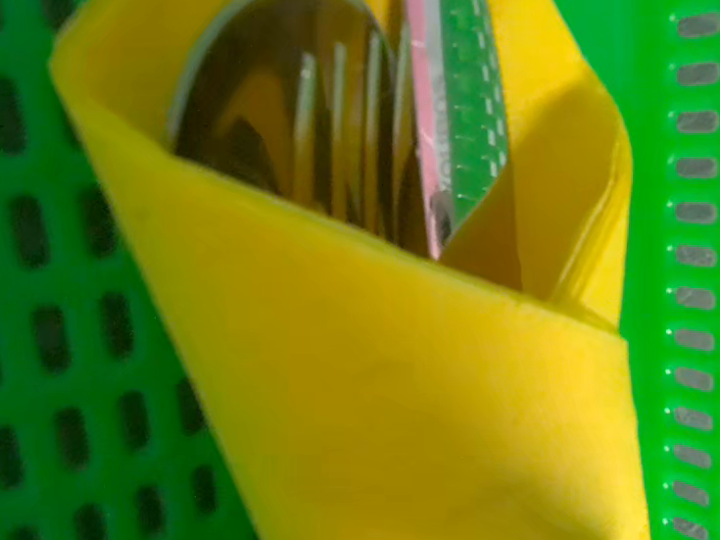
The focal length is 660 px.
Q1. How far does the spot at pixel (x=395, y=187) lie from the point of view of this shot? In cm, please. Leave out the unit.
A1. 8.5

Q2. between the spot at pixel (x=673, y=391) and the spot at pixel (x=29, y=425) which is further from camera
A2. spot at pixel (x=673, y=391)

Q3. Checking: how far is the spot at pixel (x=422, y=191) from my camera right now? In cm, please. Leave out the unit.
A3. 8.7

Q4. Estimate, in the real 3D scene, the distance from the spot at pixel (x=422, y=191) to the spot at pixel (x=395, y=187). In cm, please. Leave out the unit.
A4. 0.4

Q5. How much distance separates the camera from the spot at pixel (x=423, y=204)? In cm, please. Leave out the unit.
A5. 8.7

